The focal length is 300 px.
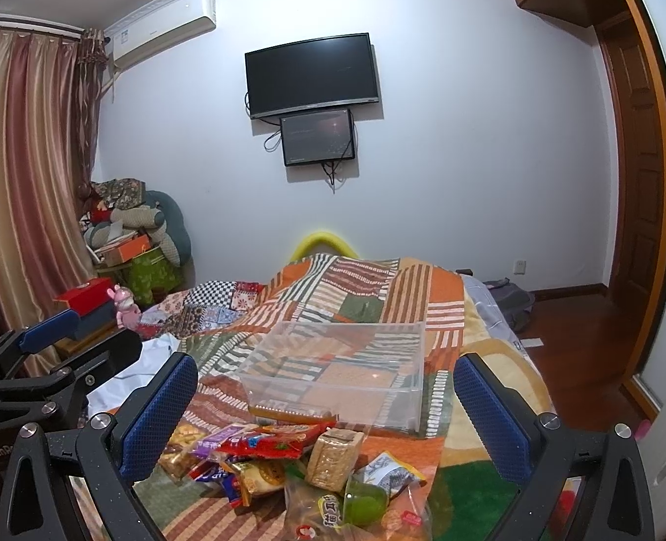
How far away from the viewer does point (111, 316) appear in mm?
1042

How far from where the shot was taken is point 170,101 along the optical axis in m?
1.593

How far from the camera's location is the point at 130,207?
5.479ft

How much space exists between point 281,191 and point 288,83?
25.44 inches

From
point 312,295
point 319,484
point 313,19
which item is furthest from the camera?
point 313,19

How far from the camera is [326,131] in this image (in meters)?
1.521

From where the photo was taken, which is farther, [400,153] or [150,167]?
[150,167]

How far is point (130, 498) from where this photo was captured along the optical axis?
4.0 cm

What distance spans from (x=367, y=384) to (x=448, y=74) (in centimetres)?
173.4

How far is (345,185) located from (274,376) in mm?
1381

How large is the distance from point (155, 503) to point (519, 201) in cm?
204.9

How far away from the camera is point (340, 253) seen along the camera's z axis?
1779 mm

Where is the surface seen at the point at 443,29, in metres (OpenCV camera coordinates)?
(0.669, -1.440, 1.296)

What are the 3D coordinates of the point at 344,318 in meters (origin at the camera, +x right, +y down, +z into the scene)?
(0.029, 0.124, 0.777)

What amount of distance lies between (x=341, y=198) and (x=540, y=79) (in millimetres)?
1565

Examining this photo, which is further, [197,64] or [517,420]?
[197,64]

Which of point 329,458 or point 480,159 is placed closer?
point 329,458

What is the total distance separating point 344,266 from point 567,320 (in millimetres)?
1577

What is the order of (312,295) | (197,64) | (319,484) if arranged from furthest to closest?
1. (197,64)
2. (312,295)
3. (319,484)

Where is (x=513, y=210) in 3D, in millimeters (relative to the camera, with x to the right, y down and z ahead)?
(1116, -374, 1613)

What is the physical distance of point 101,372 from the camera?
0.381 ft

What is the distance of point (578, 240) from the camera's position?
160.4 centimetres

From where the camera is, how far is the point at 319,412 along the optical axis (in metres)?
0.352
